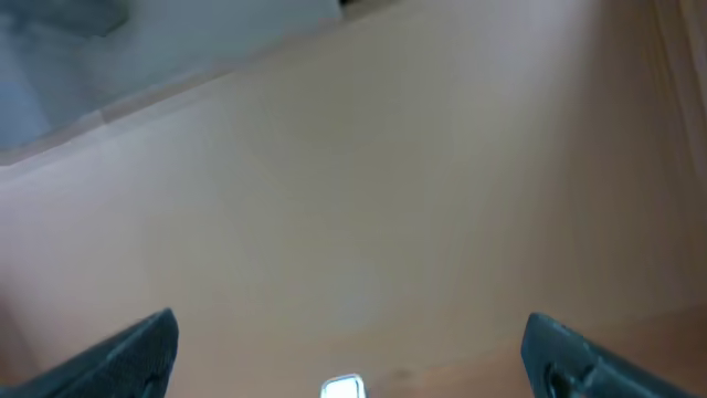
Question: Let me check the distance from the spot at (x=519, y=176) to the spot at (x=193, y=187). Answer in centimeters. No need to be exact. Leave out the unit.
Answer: 68

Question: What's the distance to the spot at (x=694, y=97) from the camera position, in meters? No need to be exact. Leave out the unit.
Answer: 0.63

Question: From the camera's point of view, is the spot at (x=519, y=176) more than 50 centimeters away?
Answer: yes

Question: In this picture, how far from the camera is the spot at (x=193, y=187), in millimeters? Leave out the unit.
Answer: 782

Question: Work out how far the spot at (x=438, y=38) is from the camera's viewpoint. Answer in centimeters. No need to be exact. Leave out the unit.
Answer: 68

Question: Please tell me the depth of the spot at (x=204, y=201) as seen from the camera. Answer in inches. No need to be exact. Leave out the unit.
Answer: 31

